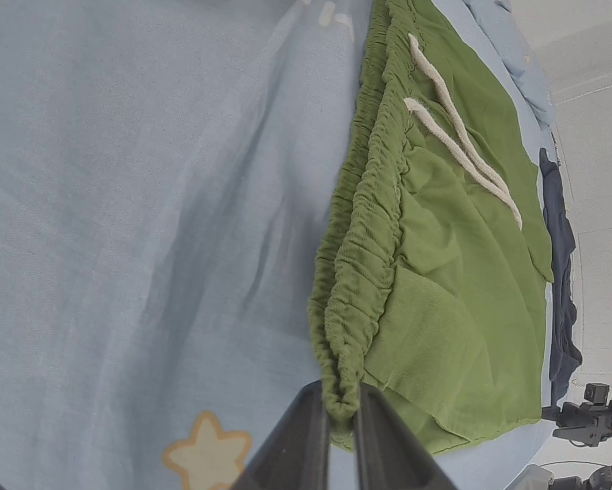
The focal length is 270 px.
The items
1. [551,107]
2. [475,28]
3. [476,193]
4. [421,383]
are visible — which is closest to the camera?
[421,383]

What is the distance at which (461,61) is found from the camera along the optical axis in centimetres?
18.1

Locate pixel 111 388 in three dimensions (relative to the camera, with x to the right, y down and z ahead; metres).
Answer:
(-0.065, 0.046, 0.074)

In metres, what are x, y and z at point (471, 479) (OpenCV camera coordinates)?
(0.162, 0.243, 0.192)

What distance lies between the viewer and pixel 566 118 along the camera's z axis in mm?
810

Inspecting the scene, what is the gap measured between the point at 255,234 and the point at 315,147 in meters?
0.06

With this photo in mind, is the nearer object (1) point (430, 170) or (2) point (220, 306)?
(2) point (220, 306)

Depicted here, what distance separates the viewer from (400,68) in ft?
0.46

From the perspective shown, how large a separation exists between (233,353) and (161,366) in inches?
1.05

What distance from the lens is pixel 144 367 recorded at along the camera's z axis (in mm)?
81

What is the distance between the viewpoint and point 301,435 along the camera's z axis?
2.49 inches

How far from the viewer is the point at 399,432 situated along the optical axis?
6.2cm

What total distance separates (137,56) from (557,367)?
29.20 inches

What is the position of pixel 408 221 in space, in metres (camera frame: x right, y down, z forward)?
(0.047, -0.011, 0.120)

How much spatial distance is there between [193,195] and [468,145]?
191 mm

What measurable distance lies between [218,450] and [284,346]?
0.166ft

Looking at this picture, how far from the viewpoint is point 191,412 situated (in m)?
0.09

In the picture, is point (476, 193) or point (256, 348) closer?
point (256, 348)

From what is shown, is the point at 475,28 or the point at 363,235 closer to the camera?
the point at 363,235

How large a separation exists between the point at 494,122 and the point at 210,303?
0.930ft

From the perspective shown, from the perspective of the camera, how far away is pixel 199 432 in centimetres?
8.7

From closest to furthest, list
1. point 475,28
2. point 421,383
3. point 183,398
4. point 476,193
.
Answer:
point 183,398
point 421,383
point 476,193
point 475,28

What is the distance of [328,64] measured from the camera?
14.4 cm
